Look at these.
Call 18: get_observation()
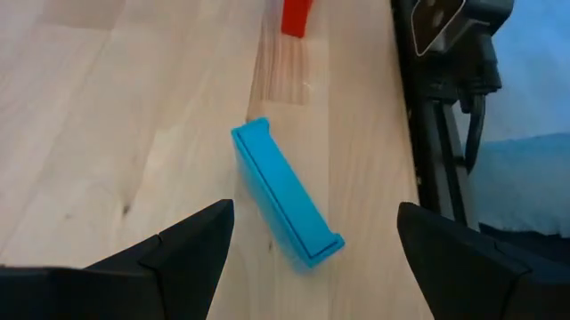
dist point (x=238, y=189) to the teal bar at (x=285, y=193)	44 mm
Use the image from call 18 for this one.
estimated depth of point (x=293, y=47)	194 mm
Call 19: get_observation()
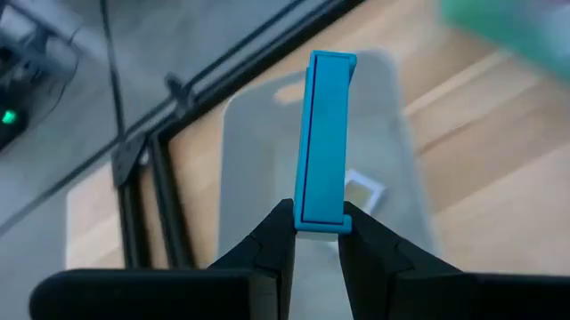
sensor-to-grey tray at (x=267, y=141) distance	285 mm
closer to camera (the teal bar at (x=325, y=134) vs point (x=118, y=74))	the teal bar at (x=325, y=134)
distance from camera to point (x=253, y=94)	240 mm
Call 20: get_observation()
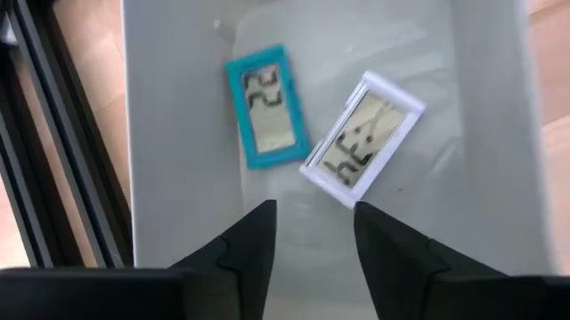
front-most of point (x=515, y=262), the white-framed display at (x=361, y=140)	point (x=515, y=262)
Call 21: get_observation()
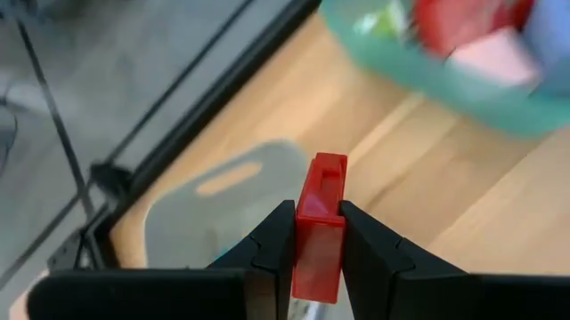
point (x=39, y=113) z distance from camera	2265 mm
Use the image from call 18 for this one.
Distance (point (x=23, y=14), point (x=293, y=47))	174 mm
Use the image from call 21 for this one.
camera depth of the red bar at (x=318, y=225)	90 mm
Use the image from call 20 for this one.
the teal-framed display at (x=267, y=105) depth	160 mm
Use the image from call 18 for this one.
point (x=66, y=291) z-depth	38 mm
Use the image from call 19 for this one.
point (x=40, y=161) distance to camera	2140 mm
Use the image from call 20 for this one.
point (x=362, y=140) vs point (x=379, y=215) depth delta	56 mm
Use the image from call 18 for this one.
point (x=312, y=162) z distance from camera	156 mm
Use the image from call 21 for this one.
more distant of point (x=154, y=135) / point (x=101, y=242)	point (x=154, y=135)
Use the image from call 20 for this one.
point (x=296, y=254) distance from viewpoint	165 mm
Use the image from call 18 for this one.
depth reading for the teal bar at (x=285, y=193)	108 mm
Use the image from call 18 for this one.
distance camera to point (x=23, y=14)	183 mm
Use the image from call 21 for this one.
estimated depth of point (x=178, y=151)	333 mm
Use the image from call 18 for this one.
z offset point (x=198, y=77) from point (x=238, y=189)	30 mm
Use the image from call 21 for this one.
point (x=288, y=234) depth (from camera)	76 mm
